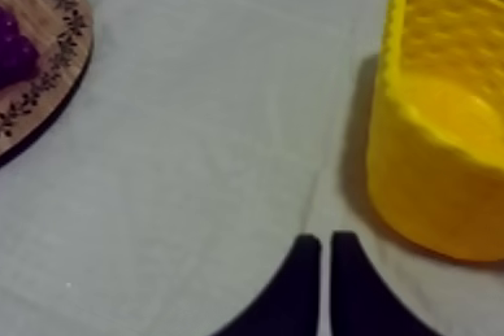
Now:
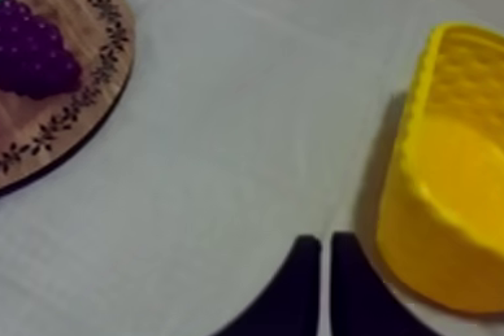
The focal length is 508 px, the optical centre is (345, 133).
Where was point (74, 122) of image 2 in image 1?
[34, 106]
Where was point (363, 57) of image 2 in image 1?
[329, 25]
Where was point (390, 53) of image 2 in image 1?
[356, 20]
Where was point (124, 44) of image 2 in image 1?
[82, 30]
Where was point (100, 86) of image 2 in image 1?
[60, 70]
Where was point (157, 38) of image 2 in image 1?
[116, 23]
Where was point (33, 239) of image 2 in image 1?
out of view
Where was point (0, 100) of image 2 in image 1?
out of view
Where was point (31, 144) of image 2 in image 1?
out of view
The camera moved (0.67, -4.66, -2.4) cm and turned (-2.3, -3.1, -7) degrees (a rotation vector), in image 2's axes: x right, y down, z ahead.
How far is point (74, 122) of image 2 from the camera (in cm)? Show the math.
Match in image 1: (34, 106)
Lens distortion: too large to triangulate
Estimated depth ≈ 33.0 cm
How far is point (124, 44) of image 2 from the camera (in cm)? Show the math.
Match in image 1: (82, 30)
Lens distortion: too large to triangulate
Estimated depth ≈ 39.0 cm
